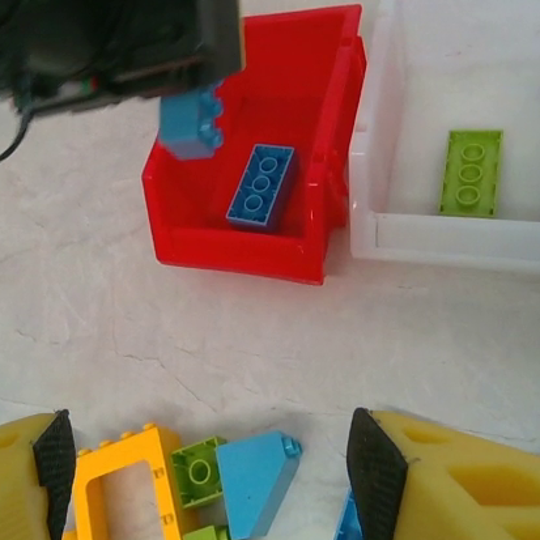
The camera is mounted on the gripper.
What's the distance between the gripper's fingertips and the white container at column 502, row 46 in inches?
14.3
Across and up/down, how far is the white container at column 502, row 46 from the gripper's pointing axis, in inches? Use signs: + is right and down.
7.9, -1.6
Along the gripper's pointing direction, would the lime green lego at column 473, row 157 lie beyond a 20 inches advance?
no
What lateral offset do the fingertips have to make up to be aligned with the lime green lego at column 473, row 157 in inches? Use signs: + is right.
6.6
